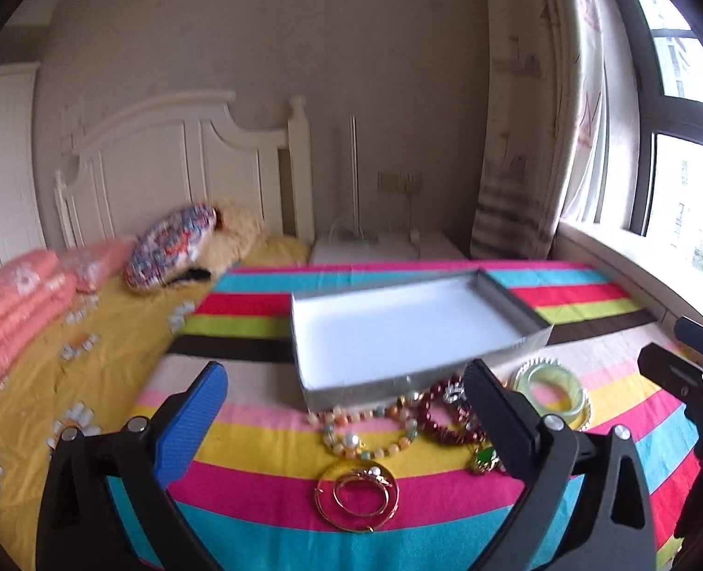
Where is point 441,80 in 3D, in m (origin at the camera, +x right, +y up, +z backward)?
(0.359, 0.807, -0.883)

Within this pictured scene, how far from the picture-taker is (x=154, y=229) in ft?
2.722

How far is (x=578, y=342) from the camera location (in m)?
0.293

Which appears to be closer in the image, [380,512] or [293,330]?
[380,512]

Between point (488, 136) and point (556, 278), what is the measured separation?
0.597 metres

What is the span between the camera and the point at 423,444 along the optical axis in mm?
205

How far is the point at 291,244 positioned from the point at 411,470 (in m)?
0.922

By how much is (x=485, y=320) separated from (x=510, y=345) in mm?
87

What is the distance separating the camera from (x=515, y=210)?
2.581 ft

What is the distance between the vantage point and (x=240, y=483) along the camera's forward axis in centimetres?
17.1

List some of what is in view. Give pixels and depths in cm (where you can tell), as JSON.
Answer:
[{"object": "white headboard", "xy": [180, 173], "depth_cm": 98.4}, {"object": "multicolour bead bracelet", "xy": [361, 438]}, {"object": "grey box", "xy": [370, 391], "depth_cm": 23.7}, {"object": "patterned cushion", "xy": [170, 252], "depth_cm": 69.5}]

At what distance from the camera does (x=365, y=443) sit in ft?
0.686

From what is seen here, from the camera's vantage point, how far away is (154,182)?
98.8 cm

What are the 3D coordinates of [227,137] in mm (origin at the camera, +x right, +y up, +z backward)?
(-482, 579, -934)

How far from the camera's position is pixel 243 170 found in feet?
3.287

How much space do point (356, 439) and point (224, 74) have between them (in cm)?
127.3

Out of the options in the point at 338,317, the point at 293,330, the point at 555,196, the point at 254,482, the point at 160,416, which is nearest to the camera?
the point at 160,416

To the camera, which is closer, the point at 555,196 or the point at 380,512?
the point at 380,512
